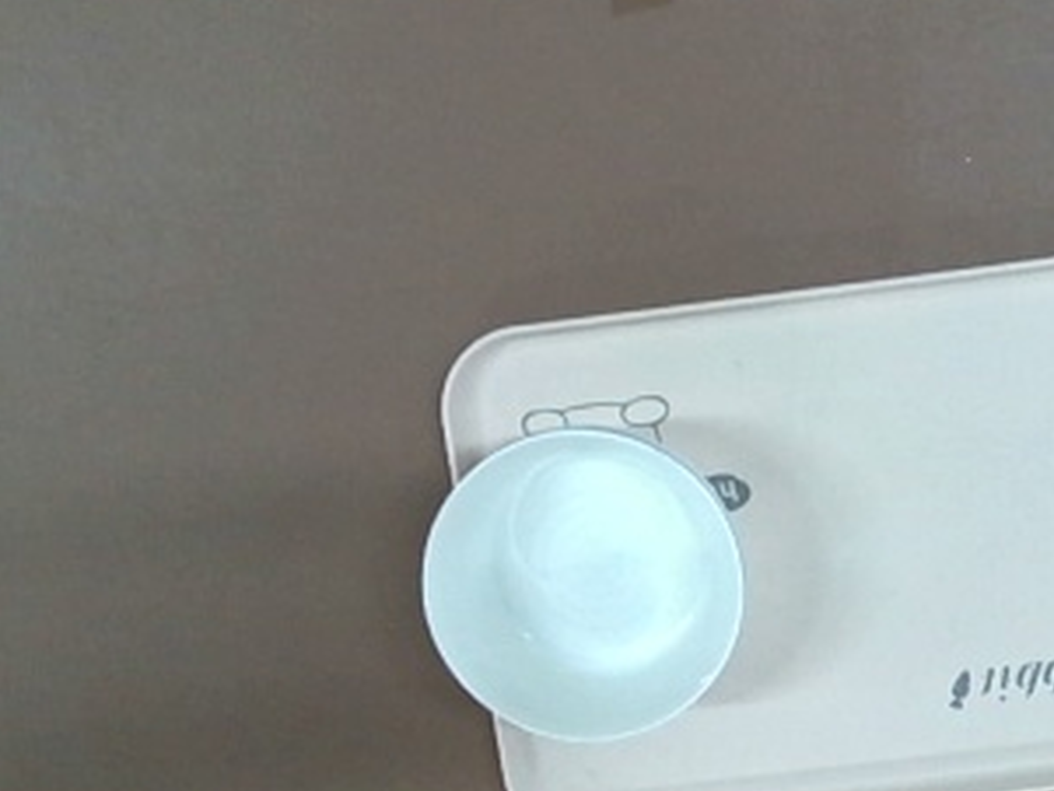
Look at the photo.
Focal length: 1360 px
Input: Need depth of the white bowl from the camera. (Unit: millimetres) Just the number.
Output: 540
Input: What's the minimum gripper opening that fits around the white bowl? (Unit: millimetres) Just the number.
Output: 117
